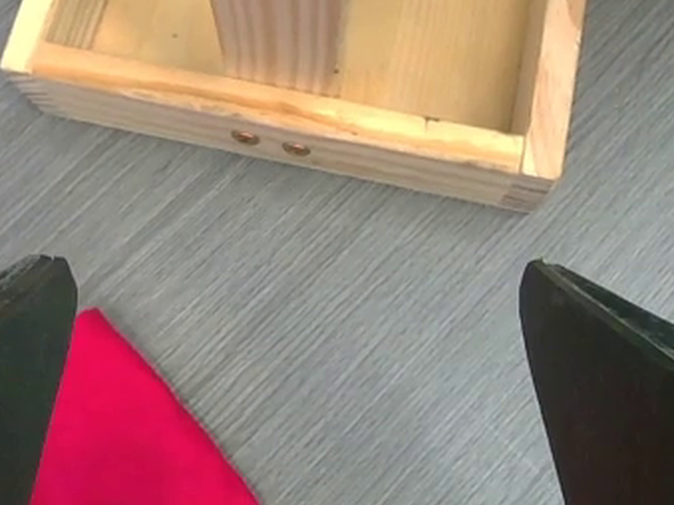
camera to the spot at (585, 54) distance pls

36.3 centimetres.

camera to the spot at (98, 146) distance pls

35.7 centimetres.

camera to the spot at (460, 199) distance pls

34.9 centimetres.

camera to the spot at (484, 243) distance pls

34.6 centimetres.

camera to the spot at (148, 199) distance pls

35.1 centimetres.

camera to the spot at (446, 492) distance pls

32.5 centimetres.

